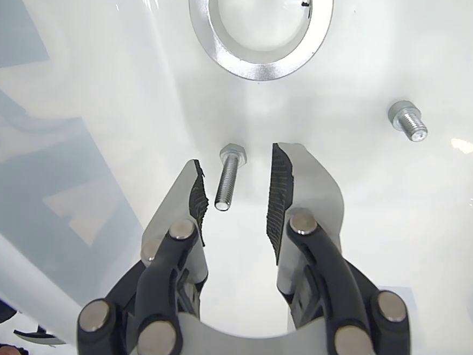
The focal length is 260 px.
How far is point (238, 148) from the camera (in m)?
0.143
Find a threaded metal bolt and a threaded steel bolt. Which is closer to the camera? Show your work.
Threaded metal bolt: pixel (404, 117), depth ≈ 11.0 cm
Threaded steel bolt: pixel (234, 157), depth ≈ 14.1 cm
Depths: 11.0 < 14.1
Answer: threaded metal bolt
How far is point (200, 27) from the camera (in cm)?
9.4
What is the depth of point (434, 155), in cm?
13.1
